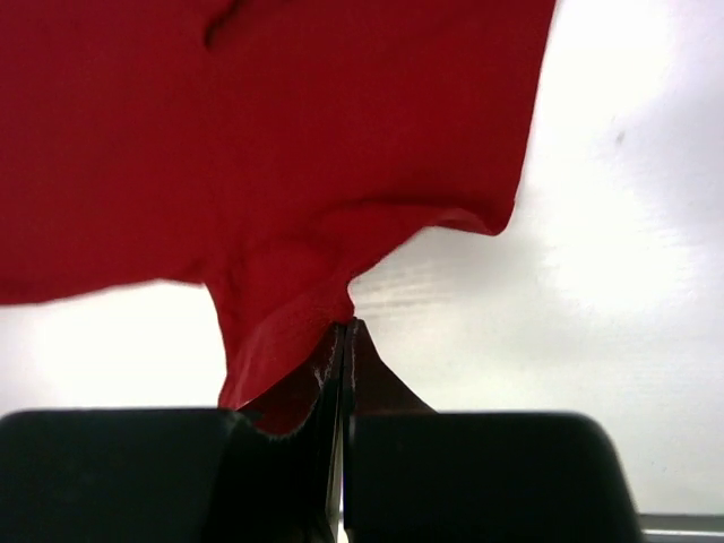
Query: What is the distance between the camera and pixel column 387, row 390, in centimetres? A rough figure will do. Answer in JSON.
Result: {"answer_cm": 9}
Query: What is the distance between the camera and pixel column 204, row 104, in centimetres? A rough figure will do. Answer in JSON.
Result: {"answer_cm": 27}
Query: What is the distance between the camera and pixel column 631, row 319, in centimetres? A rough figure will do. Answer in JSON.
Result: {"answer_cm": 25}
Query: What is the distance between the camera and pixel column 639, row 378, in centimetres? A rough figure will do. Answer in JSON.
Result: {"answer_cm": 26}
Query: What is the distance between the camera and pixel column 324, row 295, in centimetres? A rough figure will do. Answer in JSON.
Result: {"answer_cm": 28}
